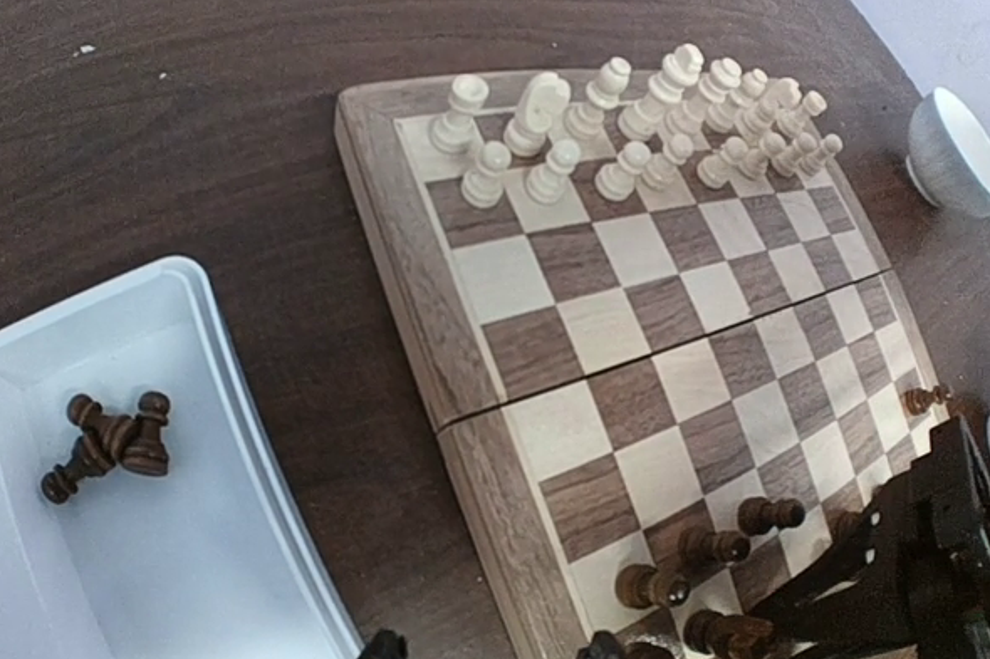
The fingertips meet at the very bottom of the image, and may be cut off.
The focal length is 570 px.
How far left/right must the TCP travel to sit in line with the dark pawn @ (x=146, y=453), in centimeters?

11.2 left

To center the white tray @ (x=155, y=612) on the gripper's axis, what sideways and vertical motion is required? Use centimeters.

11.4 left, 5.3 down

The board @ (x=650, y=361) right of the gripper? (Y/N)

Y

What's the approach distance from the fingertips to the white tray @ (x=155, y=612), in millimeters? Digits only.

43

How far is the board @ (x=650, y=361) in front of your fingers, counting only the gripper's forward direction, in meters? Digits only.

0.128

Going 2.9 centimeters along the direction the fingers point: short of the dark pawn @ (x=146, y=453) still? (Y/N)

Y

